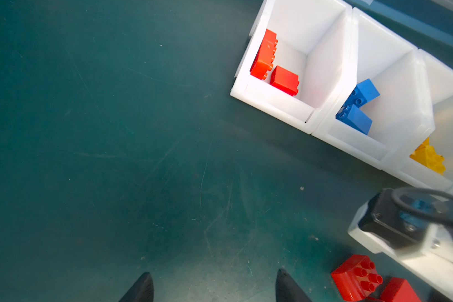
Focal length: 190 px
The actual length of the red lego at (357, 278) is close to 5.2 centimetres.
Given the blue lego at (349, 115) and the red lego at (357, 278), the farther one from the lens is the blue lego.
